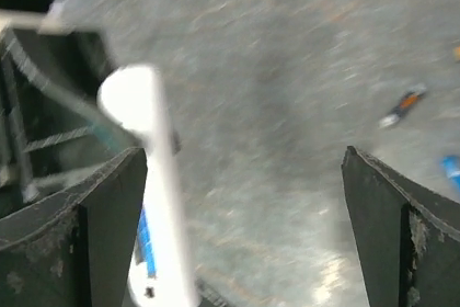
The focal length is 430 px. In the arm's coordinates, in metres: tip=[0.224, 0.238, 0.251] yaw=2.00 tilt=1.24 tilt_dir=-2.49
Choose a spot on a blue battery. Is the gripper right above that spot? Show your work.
Blue battery: at (451, 163)
Spot straight below the gripper: (406, 198)
Gap right in the picture ≈ 0.038 m
Gap up in the picture ≈ 0.022 m
Picture right, in the arm's axes = (cos(yaw), sin(yaw)) = (cos(2.00), sin(2.00)) = (-0.416, 0.909)
Picture up, in the arm's axes = (-sin(yaw), cos(yaw)) = (-0.909, -0.416)
Move = gap right × picture right + gap up × picture up = 0.038 × (-0.416, 0.909) + 0.022 × (-0.909, -0.416) = (-0.036, 0.025) m
Goal = tip + move = (0.224, 0.238) + (-0.036, 0.025) = (0.188, 0.263) m
Length of the move = √((-0.036)² + 0.025²) = 0.044 m
Lined up (within 0.02 m)? 0.044 ≥ 0.02, so no
